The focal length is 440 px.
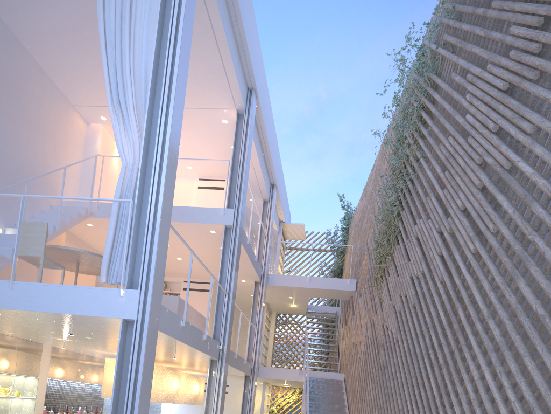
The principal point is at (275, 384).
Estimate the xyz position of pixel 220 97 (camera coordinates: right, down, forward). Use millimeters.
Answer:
(-525, -2762, 4253)

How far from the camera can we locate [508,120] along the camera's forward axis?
199cm

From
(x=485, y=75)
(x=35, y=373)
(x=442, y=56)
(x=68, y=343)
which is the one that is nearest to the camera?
(x=485, y=75)

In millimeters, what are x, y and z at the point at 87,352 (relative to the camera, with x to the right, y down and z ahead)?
(-2088, -366, 4914)

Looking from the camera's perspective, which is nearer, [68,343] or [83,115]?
[68,343]

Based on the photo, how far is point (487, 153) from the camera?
2.14 metres

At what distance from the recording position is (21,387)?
4.21 meters

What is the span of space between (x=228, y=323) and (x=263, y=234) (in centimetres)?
254

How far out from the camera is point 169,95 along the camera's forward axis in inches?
98.9

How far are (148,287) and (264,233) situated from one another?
4191 millimetres

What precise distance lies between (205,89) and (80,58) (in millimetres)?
1105

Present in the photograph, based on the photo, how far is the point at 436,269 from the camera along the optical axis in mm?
2706

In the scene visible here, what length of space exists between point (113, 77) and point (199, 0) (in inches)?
48.1

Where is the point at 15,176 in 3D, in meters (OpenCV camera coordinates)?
(-2.29, -1.84, 3.91)

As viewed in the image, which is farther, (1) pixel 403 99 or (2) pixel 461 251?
(1) pixel 403 99

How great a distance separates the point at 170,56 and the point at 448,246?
1953 millimetres

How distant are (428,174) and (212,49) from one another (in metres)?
2.15

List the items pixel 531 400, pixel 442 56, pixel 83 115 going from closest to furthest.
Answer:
1. pixel 531 400
2. pixel 442 56
3. pixel 83 115

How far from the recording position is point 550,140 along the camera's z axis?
1.71m

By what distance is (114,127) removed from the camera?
8.63ft

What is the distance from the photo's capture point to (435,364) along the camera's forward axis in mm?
2572

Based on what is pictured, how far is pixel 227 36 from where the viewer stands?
3.59 meters

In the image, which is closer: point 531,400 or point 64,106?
point 531,400
